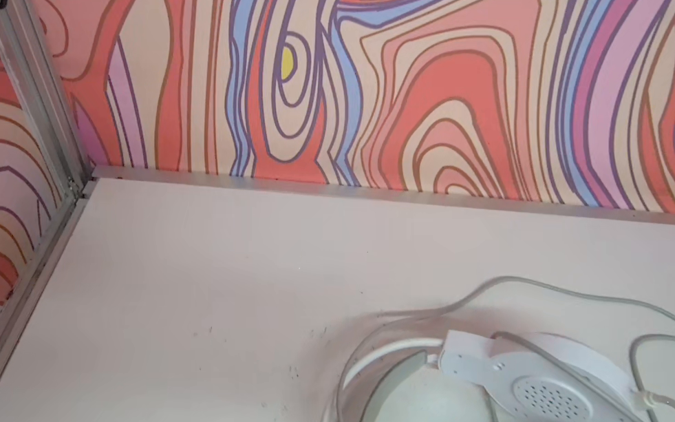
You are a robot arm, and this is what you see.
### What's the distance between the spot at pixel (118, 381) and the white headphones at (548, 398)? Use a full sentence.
The distance of the spot at pixel (118, 381) from the white headphones at (548, 398) is about 0.341 m.

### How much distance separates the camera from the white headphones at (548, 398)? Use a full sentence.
The white headphones at (548, 398) are at a depth of 0.350 m.

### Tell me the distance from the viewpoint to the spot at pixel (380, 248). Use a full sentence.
In this image, the depth of the spot at pixel (380, 248) is roughly 0.506 m.

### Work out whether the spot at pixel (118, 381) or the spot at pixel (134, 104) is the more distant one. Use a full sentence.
In terms of distance to the camera, between the spot at pixel (118, 381) and the spot at pixel (134, 104) the larger belongs to the spot at pixel (134, 104).

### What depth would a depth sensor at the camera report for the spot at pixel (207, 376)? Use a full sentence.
From the look of it, the spot at pixel (207, 376) is 0.381 m from the camera.

